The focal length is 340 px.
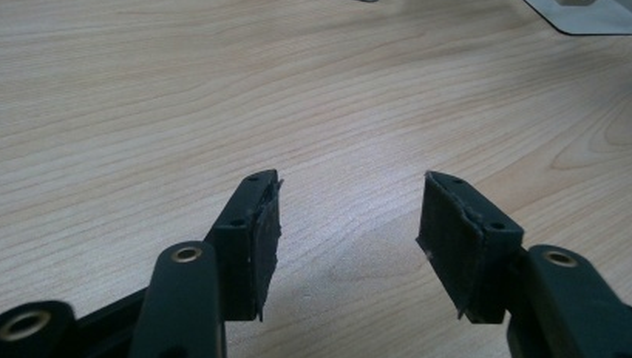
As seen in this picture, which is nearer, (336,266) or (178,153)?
(336,266)

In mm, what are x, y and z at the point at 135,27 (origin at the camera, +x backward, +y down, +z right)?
(-217, -99, -117)

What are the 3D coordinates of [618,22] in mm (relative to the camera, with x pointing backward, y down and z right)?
(-273, -129, 249)

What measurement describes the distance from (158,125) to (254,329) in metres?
0.109

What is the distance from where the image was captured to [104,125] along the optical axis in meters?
0.163

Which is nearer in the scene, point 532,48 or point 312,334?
point 312,334

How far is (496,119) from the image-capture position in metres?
0.187

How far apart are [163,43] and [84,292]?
15.5cm

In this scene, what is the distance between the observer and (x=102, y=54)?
19.7 cm

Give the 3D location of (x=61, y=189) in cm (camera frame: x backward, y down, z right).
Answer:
(-14.0, 0.4, -10.6)

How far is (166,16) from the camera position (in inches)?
9.00

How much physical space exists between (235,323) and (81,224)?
0.242ft

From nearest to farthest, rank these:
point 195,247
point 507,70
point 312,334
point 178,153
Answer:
point 195,247 < point 312,334 < point 178,153 < point 507,70

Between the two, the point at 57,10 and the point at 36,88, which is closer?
the point at 36,88

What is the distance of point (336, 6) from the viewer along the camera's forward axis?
254 mm

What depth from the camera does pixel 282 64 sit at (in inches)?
8.03

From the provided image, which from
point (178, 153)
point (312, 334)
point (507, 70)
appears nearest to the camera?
point (312, 334)

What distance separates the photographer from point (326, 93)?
19.0 centimetres

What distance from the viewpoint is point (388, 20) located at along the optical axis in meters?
0.246

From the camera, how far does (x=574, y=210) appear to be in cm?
15.2

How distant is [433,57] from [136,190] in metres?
0.192

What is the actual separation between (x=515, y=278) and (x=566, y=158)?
0.141 m

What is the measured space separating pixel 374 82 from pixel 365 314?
13.4cm
